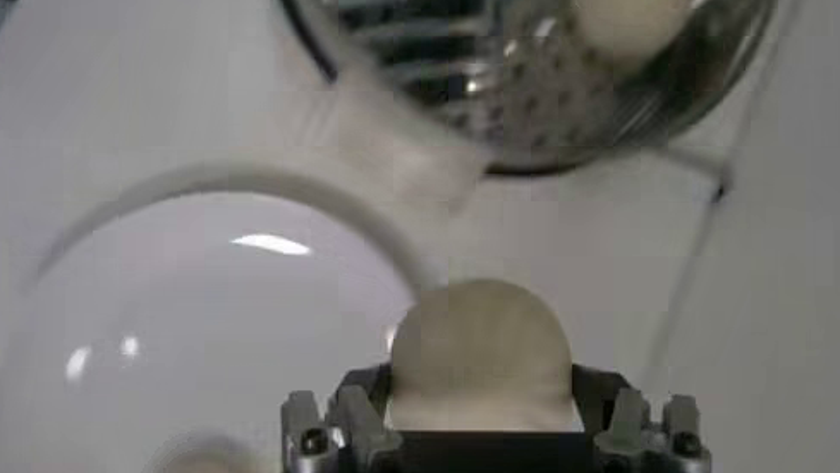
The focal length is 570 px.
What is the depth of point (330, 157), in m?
0.46
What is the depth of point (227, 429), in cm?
43.0
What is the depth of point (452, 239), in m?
0.49
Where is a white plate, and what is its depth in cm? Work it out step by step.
Position in the image: (225, 298)
Opposite edges: (96, 231), (230, 441)
Apparent span = √((230 - 96)² + (441 - 231)²) = 249 px
Actual span ≈ 18.0 cm
Depth = focal length · actual span / apparent span = 570 · 18.0 / 249 = 41.2 cm
